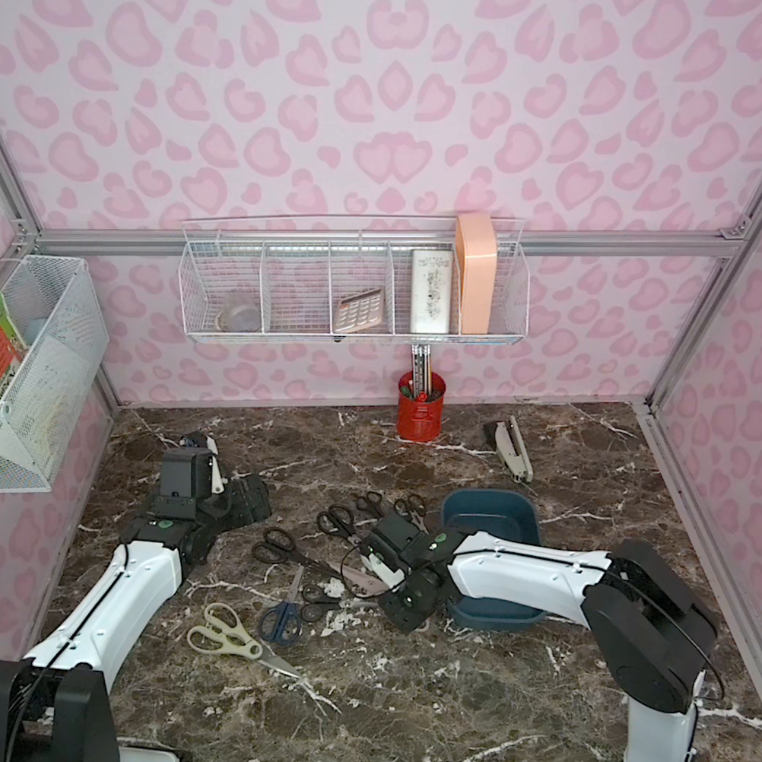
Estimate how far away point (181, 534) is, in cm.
62.1
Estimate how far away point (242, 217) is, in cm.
95.8
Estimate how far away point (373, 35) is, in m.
0.775
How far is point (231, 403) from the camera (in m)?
1.258
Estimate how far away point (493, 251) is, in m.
0.824
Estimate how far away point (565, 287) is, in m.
1.067
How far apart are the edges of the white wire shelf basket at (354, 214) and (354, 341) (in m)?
0.234
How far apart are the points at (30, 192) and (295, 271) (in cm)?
43.9
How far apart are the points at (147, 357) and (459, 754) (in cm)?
93.2
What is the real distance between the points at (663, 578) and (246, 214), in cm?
81.9
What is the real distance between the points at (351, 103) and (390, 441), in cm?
59.6
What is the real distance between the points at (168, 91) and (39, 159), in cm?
23.7
